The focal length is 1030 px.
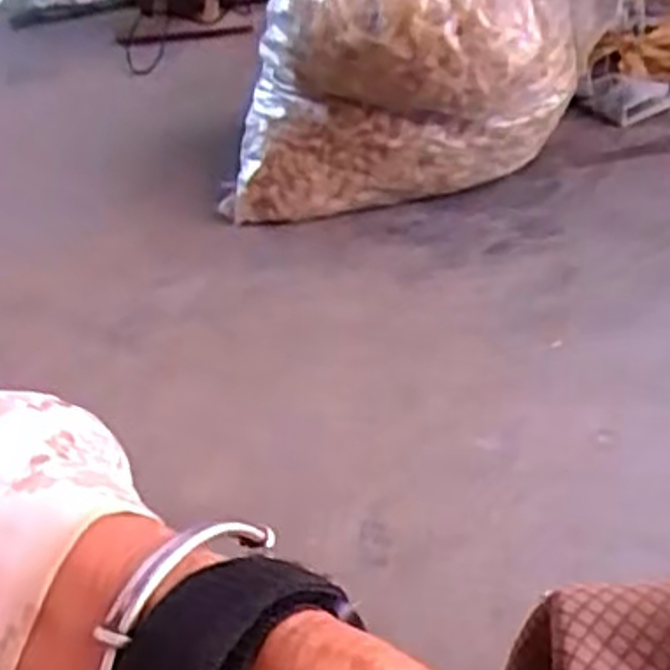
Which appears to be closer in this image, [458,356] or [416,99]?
[458,356]

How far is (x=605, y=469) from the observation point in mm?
979

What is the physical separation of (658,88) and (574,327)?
0.597m

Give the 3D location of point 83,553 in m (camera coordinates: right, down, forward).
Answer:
(-0.053, 0.047, 0.223)

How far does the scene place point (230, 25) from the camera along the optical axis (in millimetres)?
2266

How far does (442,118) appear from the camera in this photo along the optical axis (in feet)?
4.470

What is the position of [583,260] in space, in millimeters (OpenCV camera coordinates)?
(297, -89, 1211)

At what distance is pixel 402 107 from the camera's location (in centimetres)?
138.7

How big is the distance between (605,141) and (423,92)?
1.068 feet

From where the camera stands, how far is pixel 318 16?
1406 mm

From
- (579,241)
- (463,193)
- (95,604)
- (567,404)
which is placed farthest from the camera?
(463,193)

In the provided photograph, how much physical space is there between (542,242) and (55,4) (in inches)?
72.15

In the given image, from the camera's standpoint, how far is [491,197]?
1423mm

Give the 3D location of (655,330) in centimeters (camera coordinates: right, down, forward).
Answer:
(34.5, -0.5, 108.0)

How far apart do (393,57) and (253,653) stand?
3.899ft

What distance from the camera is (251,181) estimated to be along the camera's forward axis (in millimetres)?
1485

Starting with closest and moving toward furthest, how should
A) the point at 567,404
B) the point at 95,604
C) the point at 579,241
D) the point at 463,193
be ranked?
the point at 95,604
the point at 567,404
the point at 579,241
the point at 463,193

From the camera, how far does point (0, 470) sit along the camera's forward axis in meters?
0.241

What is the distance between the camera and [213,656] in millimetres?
183

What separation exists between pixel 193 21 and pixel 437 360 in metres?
1.501

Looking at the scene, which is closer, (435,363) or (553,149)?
(435,363)

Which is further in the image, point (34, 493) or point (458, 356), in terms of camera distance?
point (458, 356)

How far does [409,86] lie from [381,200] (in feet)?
0.540
